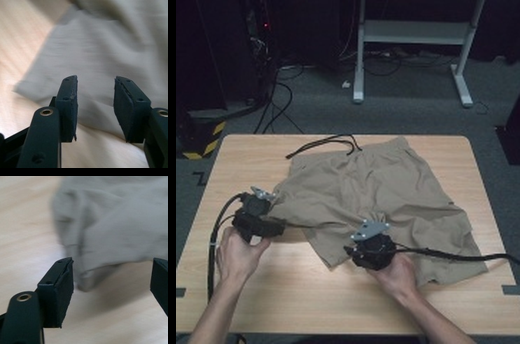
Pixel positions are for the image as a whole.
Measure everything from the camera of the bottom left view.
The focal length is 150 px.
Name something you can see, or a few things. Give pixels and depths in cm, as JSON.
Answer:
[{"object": "shorts", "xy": [159, 228], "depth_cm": 19.4}]

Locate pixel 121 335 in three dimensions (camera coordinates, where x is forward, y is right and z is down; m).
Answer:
(0.163, 0.041, 0.083)

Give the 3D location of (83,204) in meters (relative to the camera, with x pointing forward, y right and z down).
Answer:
(0.221, 0.000, -0.080)

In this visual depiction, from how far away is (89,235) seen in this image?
207mm

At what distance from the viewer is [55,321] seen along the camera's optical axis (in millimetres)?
74

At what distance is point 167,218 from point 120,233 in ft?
0.23

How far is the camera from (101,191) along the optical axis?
22.5 cm

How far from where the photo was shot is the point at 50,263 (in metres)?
0.20

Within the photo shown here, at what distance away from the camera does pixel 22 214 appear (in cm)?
23.7

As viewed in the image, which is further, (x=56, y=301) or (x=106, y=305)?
(x=106, y=305)

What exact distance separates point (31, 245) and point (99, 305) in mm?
124

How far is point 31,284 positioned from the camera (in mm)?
199

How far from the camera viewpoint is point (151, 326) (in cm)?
16.0

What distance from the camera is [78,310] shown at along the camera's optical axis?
0.18 metres

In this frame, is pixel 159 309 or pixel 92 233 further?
pixel 92 233

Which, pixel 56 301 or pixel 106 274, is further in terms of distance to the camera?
pixel 106 274

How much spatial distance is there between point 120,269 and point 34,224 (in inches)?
5.46

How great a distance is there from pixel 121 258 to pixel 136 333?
8.9cm
